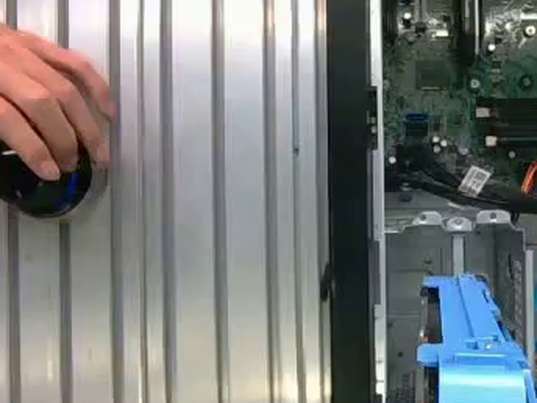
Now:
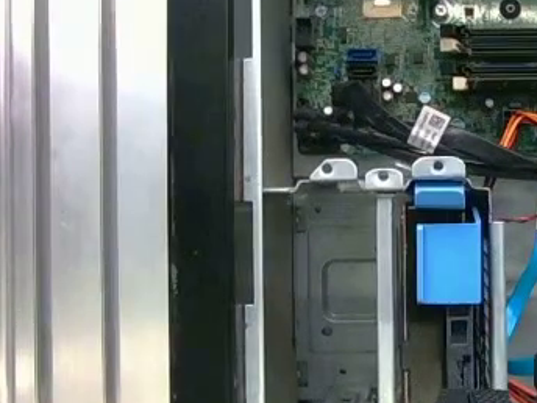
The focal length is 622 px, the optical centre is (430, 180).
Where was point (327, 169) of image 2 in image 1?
[422, 218]
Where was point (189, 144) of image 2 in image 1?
[342, 205]
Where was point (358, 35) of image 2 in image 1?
[413, 102]
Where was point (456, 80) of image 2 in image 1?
[488, 138]
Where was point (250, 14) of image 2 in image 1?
[377, 122]
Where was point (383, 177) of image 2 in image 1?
[458, 223]
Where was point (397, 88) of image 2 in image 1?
[443, 143]
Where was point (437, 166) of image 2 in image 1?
[492, 216]
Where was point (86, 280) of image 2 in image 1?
[202, 286]
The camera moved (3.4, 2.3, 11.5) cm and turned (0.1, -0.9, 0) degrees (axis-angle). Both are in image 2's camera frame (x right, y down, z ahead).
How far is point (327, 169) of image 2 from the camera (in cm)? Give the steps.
Match in image 1: (422, 218)
Lens distortion: small
Corrected for the turn = (422, 218) rotated by (-0.1, 0.9, 0) degrees = (432, 219)
Shift in x = 432 − 327 = 105 px
Pixels from centre = 432 − 430 = 2 px
Depth = (focal length × move right − pixels from centre × move ahead) / shift = (622 × 3.4 − 2 × 11.5) / 105 = (2114.8 − 23) / 105 = 2091.8 / 105 = 19.9 cm
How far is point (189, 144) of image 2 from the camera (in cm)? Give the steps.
Match in image 1: (342, 205)
Lens distortion: small
Corrected for the turn = (342, 205) rotated by (-0.1, 0.9, 0) degrees = (352, 206)
Shift in x = 352 − 189 = 163 px
Pixels from centre = 352 − 430 = -78 px
Depth = (focal length × move right − pixels from centre × move ahead) / shift = (622 × 3.4 − (-78) × 11.5) / 163 = (2114.8 − (-897)) / 163 = 3011.8 / 163 = 18.5 cm
